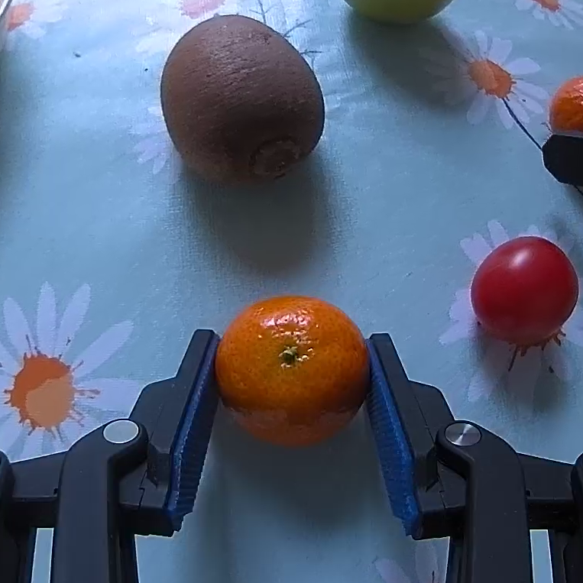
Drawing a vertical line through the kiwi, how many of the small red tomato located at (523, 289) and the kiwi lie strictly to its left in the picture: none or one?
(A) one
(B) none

(B)

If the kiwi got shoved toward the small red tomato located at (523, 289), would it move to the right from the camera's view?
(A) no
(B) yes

(B)

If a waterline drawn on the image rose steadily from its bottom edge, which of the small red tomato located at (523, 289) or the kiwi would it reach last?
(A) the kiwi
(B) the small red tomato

(A)

